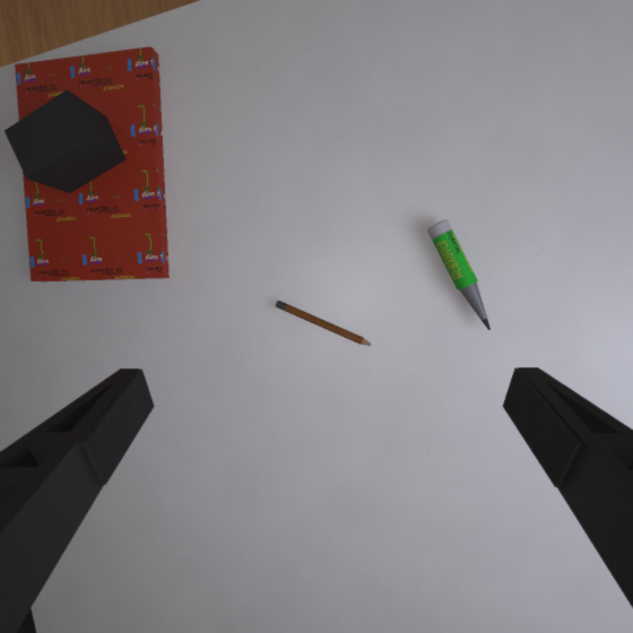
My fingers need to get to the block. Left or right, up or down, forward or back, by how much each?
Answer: 0.230 m to the left, then 0.046 m up, then 0.267 m forward.
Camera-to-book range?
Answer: Around 0.348 m.
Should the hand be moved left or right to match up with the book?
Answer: Left.
